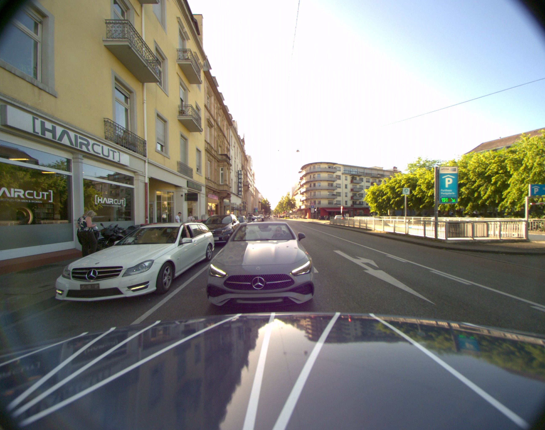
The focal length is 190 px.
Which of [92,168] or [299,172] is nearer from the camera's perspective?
[92,168]

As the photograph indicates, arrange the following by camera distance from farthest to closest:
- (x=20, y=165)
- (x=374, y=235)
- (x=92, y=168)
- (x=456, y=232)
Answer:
(x=374, y=235)
(x=456, y=232)
(x=92, y=168)
(x=20, y=165)

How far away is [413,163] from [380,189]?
66.1ft

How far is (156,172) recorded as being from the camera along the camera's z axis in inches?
437

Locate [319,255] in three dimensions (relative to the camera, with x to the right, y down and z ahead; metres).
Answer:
(1.85, 1.56, 7.75)

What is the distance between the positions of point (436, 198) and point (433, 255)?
4.16 metres

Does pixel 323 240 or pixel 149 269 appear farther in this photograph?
pixel 323 240

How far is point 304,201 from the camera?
71.5 metres

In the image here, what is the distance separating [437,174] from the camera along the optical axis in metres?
10.2

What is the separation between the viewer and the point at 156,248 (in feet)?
15.4

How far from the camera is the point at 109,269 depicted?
3452 mm

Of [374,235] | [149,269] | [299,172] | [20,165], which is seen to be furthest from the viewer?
[299,172]

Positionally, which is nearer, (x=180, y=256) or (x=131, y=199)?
(x=180, y=256)

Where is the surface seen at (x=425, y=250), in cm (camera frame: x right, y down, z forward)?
(715, 157, 898)

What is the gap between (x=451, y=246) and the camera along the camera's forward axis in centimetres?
918

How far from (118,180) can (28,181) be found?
3.53m

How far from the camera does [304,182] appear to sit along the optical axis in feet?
214

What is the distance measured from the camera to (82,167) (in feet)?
22.8

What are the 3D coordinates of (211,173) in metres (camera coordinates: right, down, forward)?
(-6.90, -4.86, 21.27)

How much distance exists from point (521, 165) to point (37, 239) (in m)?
28.4

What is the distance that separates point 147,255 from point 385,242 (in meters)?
12.1

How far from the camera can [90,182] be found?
24.0ft

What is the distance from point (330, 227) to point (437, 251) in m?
15.8
